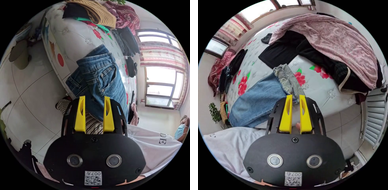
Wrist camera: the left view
(1) So how far away from us is the spot at (132,109) in this picture? A rough figure will do.
Solution: Approx. 40 inches.
(2) So how far away from us is the spot at (140,95) in this picture? A rough figure will do.
Solution: Approx. 83 inches.
(3) So how far away from us is the spot at (55,113) in this picture? A rough figure will do.
Solution: Approx. 33 inches.
